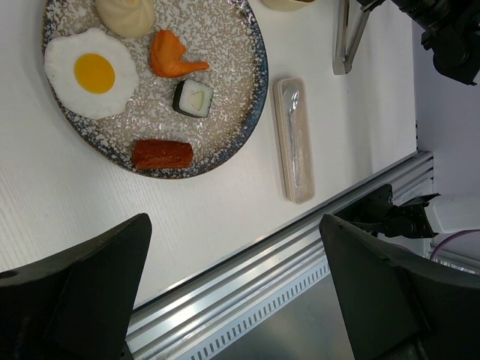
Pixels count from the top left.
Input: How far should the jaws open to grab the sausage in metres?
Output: 0.034 metres
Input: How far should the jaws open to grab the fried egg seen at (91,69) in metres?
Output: 0.089 metres
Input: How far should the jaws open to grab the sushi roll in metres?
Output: 0.045 metres
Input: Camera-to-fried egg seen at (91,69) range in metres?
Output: 0.298 metres
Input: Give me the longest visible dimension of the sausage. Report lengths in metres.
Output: 0.071 metres
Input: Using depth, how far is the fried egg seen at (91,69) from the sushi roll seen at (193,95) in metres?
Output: 0.113 metres
